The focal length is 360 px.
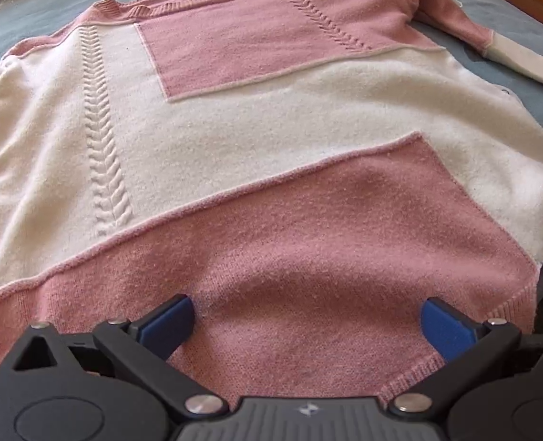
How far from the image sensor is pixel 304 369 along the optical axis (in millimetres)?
137

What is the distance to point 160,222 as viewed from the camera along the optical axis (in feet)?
0.56

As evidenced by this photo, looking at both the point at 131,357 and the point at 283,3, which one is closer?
the point at 131,357

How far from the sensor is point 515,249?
17.2 cm

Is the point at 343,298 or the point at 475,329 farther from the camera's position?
the point at 343,298

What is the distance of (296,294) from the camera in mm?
153

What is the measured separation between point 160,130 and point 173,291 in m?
0.11

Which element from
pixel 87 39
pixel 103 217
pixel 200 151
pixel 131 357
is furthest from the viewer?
pixel 87 39

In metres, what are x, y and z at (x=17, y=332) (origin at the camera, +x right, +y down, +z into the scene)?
(-0.123, 0.053, 0.132)

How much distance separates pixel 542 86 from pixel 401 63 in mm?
208

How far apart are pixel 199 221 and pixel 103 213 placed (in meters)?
0.05

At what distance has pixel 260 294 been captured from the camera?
15.2cm

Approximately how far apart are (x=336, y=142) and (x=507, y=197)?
120mm

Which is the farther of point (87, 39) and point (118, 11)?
point (118, 11)

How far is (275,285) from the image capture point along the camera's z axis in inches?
6.06

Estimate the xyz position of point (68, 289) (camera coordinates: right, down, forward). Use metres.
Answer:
(-0.097, 0.033, 0.147)

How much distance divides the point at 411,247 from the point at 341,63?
0.17 metres

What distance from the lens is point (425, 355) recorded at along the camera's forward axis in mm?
138

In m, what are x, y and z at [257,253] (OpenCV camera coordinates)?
(-0.007, 0.015, 0.164)

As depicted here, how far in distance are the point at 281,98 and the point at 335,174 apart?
0.265ft

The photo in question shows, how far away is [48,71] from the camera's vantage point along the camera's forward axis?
26.5 centimetres

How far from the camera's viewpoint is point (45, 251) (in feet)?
0.52

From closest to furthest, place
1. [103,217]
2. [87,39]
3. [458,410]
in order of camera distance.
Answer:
1. [458,410]
2. [103,217]
3. [87,39]
